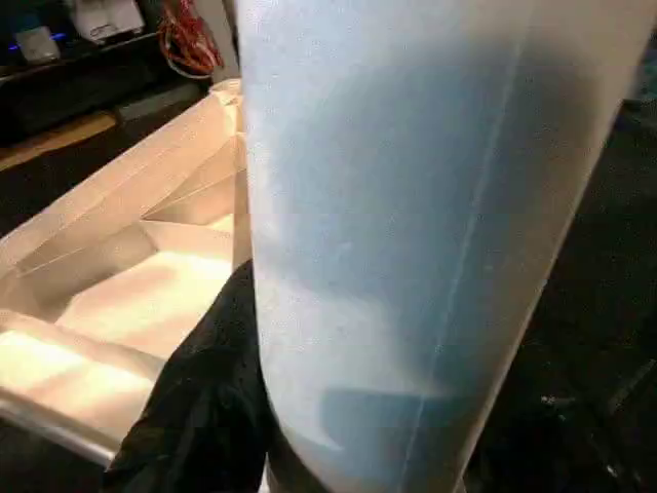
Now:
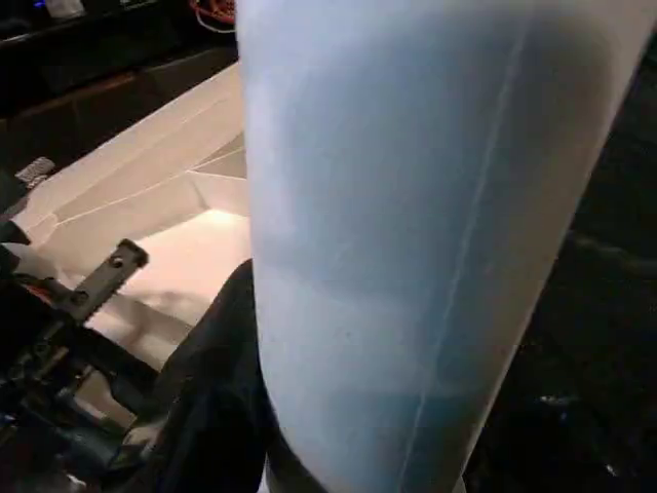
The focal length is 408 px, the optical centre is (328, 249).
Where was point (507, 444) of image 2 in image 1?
on the gripper
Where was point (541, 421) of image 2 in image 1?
on the gripper
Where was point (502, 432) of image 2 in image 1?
on the gripper
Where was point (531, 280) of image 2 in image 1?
on the gripper
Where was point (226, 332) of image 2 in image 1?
on the gripper
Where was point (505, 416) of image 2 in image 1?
on the gripper
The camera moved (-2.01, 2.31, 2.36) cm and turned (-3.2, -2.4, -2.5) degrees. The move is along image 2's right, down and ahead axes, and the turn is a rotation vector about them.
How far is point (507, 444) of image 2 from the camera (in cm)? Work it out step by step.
Same point in image 1: it moves with the camera, so can't triangulate
Estimated depth ≈ 6.6 cm
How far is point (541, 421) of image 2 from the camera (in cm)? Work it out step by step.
Same point in image 1: it moves with the camera, so can't triangulate
Estimated depth ≈ 6.1 cm
